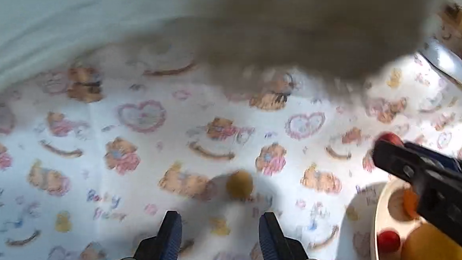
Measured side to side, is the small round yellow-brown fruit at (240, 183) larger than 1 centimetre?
Yes.
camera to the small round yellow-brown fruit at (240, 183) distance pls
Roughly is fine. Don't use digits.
Twenty-one centimetres.
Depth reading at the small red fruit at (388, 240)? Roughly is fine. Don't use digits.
Seventeen centimetres.
